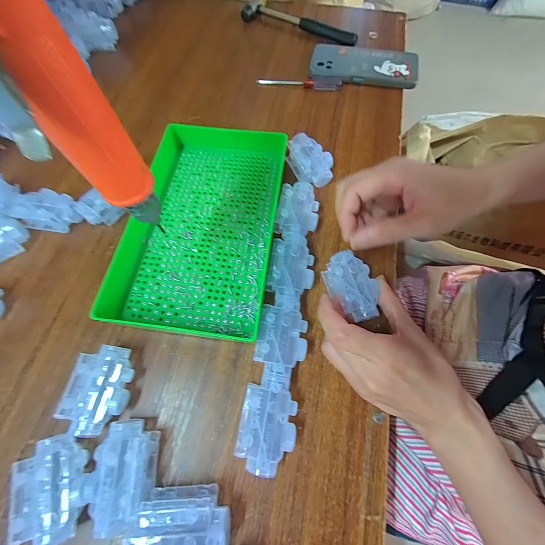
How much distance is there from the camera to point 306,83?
0.389 metres

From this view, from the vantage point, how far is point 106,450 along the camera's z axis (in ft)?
0.636

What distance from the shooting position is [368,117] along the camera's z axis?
0.365m

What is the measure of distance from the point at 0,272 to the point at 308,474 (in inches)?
14.60

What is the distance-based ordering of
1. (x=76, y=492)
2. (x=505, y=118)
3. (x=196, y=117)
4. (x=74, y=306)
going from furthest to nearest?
1. (x=505, y=118)
2. (x=196, y=117)
3. (x=74, y=306)
4. (x=76, y=492)

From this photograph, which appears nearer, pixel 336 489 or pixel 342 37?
pixel 336 489

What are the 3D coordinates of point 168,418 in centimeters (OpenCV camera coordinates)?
(-9.3, 13.0, 22.6)

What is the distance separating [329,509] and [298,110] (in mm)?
462

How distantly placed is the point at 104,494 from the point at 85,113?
0.247 m

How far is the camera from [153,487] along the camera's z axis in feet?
0.655

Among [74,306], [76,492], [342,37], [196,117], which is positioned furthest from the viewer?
[342,37]

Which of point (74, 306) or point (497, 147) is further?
point (497, 147)

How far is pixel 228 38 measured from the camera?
43.7cm

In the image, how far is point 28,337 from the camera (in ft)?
0.821

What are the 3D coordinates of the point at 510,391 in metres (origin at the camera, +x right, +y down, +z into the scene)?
(0.242, 0.121, 0.259)

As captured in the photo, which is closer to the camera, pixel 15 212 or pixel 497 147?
pixel 15 212

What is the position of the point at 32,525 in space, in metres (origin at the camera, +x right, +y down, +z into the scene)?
(-0.167, 0.176, 0.177)

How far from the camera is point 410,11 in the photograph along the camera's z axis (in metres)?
1.455

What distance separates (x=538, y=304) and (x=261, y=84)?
0.475 m

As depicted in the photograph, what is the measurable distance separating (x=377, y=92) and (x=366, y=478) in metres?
0.486

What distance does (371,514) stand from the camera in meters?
0.198

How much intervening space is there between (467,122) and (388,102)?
0.321m

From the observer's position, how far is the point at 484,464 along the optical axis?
18.2 cm
